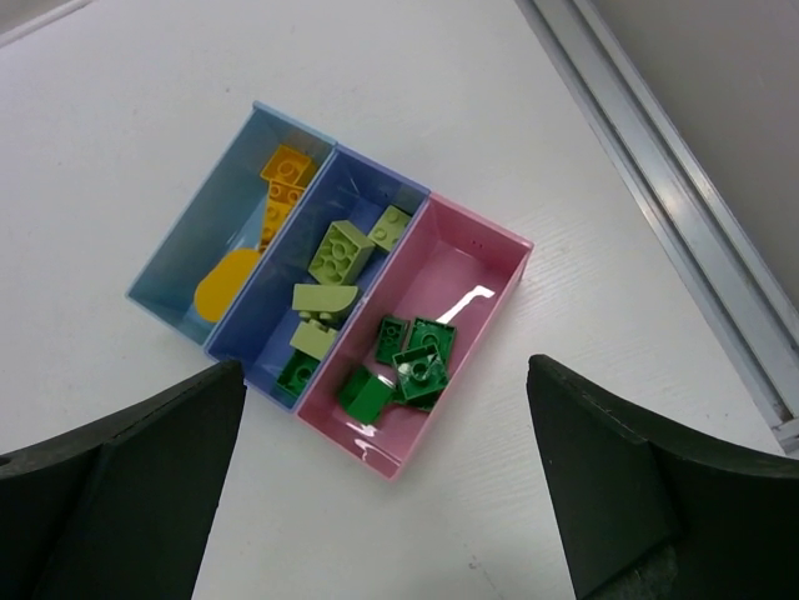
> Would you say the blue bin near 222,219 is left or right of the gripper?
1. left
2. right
1
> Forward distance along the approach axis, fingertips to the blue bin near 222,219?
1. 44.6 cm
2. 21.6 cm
2
